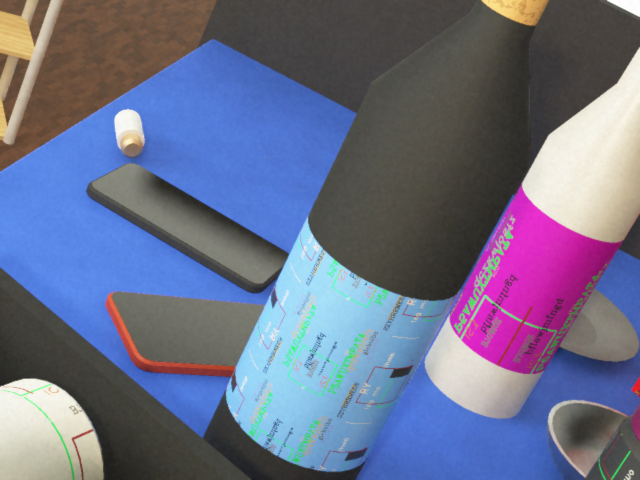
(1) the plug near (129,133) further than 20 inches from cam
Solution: yes
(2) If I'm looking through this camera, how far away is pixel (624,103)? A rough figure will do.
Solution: 32 inches
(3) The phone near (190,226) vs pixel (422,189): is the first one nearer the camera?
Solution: no
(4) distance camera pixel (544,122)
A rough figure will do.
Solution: 49 inches
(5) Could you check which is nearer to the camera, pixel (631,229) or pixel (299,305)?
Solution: pixel (299,305)
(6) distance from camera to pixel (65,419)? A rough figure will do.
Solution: 23 inches
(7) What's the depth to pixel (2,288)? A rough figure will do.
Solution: 26 inches
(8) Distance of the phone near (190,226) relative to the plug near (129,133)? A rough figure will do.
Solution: 4 inches
